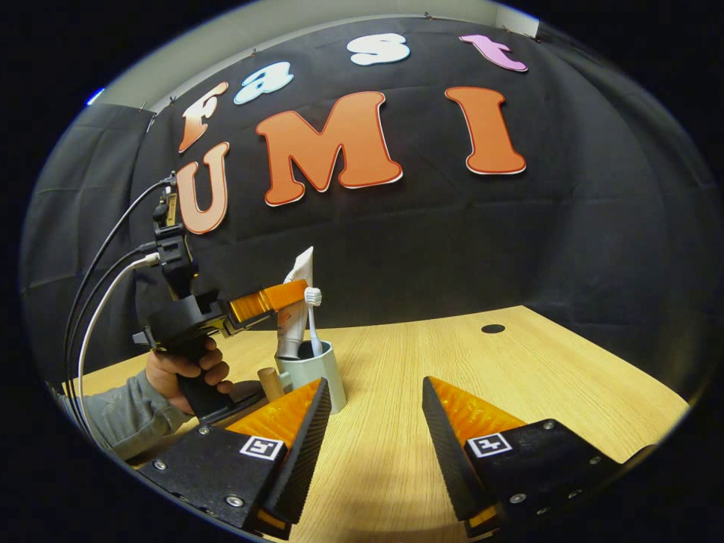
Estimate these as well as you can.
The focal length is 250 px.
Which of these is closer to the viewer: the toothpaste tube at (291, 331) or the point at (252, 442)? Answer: the point at (252, 442)
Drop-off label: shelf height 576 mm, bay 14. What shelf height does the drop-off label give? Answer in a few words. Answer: 576 mm
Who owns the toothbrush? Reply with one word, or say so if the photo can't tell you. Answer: Unknown
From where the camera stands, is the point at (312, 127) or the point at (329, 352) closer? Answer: the point at (329, 352)
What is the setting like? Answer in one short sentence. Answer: It is a light wooden table in front of a black cloth backdrop with colourful letters on it.
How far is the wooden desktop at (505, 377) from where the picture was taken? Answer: approximately 0.29 meters
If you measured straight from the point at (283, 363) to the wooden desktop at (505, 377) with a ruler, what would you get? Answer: approximately 0.31 meters
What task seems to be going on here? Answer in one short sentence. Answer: Someone seems to be using a hand-held gripper to handle the toothpaste or toothbrush at a cup.
